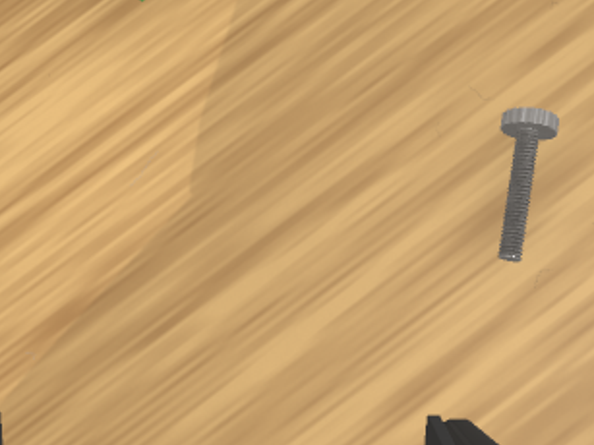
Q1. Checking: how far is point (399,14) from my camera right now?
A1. around 22.3cm

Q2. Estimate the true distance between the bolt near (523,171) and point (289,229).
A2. around 6.4cm

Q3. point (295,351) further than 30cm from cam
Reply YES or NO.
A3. NO

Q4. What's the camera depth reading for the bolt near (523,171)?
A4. around 20.1cm

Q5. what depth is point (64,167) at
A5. around 22.2cm

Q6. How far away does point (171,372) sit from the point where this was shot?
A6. around 20.7cm

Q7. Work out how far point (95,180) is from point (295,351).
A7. around 7.7cm

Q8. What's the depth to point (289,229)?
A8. around 21.2cm

